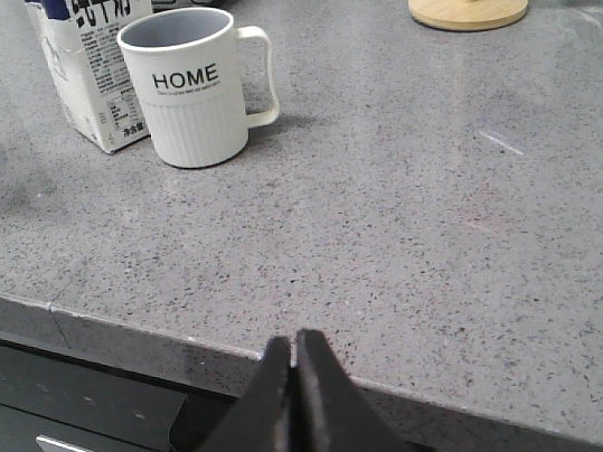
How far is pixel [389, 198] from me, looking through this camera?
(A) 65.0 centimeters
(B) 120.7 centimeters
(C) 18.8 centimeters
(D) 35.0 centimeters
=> (D)
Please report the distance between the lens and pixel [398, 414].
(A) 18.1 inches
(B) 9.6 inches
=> (B)
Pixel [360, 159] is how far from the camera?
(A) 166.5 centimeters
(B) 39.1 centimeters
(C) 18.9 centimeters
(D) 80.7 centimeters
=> (B)
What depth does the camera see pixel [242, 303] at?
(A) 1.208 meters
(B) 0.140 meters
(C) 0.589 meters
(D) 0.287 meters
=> (D)
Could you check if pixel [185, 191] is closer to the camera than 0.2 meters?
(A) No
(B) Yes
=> (A)
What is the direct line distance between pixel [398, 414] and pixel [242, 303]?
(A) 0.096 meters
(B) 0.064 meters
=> (A)
